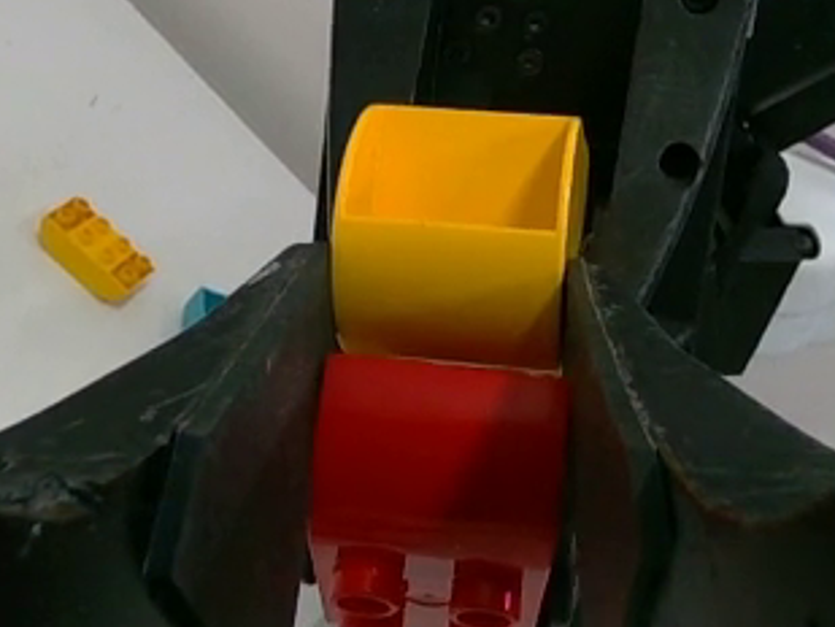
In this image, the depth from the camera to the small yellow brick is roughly 0.59 m.
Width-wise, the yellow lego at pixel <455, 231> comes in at 0.03 m.
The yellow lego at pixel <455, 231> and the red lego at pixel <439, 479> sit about 0.03 m from each other.
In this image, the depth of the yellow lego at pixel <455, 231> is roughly 0.14 m.
